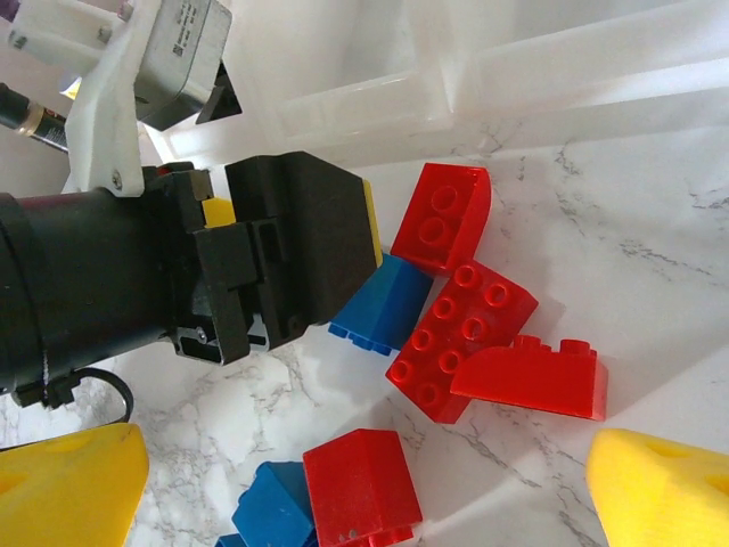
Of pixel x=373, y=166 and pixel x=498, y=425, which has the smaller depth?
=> pixel x=498, y=425
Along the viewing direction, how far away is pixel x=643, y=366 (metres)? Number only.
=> 0.159
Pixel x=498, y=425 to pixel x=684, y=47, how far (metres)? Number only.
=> 0.150
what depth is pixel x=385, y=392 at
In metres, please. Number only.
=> 0.215
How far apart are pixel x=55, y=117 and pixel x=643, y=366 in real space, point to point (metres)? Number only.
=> 0.578
